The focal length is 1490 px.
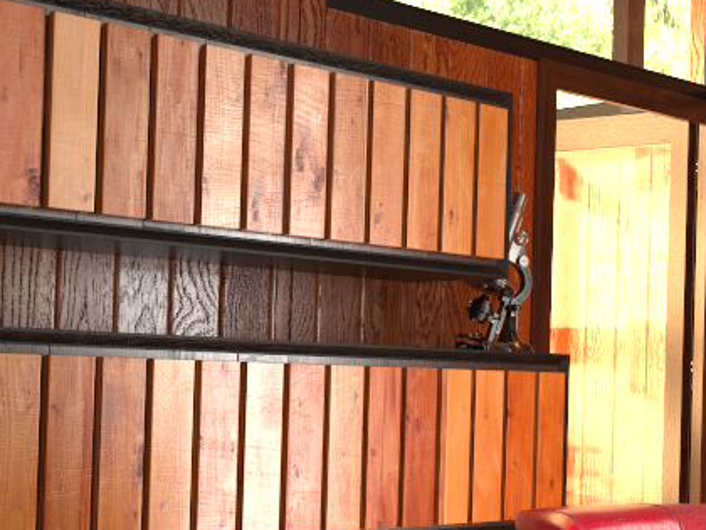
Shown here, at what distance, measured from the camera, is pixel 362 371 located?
9.25 ft

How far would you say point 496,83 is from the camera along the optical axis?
3.53 meters

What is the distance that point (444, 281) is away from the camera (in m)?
3.40

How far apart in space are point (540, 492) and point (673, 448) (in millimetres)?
1054

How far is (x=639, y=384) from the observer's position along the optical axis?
4.15m

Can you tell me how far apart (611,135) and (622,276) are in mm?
411

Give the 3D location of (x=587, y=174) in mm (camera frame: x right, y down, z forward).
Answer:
(682, -266, 4317)

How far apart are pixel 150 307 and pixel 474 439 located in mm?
690

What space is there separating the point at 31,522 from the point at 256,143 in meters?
0.76

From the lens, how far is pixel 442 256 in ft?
9.85

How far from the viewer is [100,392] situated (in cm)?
248

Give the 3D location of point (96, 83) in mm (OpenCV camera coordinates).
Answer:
(-407, -289, 2489)

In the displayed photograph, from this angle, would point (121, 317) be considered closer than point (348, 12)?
Yes

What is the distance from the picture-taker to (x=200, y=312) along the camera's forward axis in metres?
2.98

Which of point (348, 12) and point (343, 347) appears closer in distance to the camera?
point (343, 347)

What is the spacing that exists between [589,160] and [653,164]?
0.70 ft

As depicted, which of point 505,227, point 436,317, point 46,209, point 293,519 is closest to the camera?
point 46,209

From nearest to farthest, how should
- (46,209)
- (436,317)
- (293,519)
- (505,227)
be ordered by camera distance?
(46,209) → (293,519) → (505,227) → (436,317)

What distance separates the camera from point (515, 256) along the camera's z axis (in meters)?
3.25

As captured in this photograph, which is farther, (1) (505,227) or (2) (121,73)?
(1) (505,227)

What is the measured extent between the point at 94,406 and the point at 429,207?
804 mm

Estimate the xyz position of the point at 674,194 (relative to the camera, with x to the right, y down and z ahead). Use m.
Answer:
(0.90, -0.20, 4.11)

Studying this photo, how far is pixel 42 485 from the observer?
241 cm
